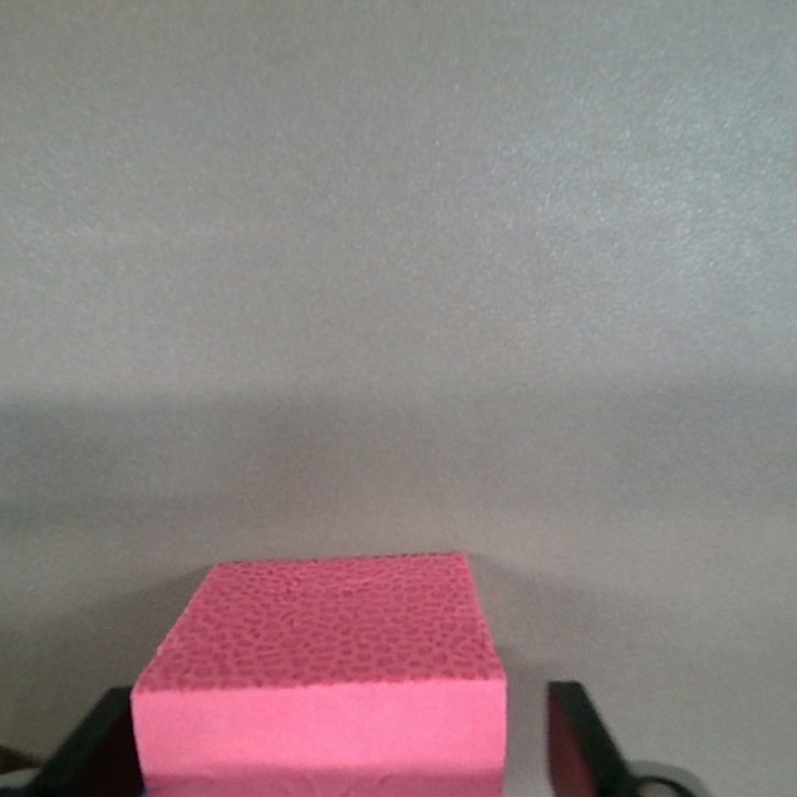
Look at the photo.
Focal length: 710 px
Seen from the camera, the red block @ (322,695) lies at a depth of 11 centimeters.
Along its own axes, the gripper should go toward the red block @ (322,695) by 0 centimeters to the left and 3 centimeters up.
